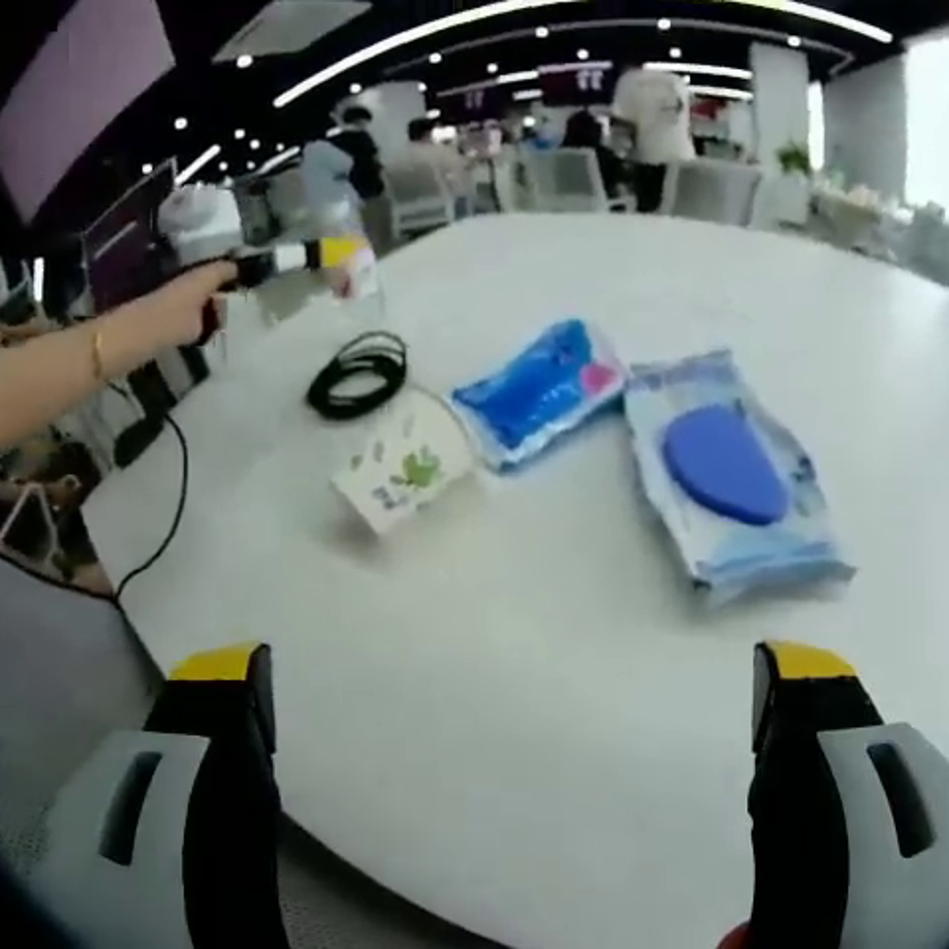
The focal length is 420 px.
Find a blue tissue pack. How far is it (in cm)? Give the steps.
Location: (564, 380)
Edges: (516, 356), (567, 434)
Size in pixels = √((567 − 516)² + (434 − 356)²) = 93 px
Actual size ≈ 7.1 cm
Depth = focal length × actual size ÷ size in pixels = 420 × 7.1 ÷ 93 = 32.1 cm
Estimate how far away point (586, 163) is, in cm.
180.6
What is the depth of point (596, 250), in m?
0.65
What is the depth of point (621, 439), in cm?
29.1
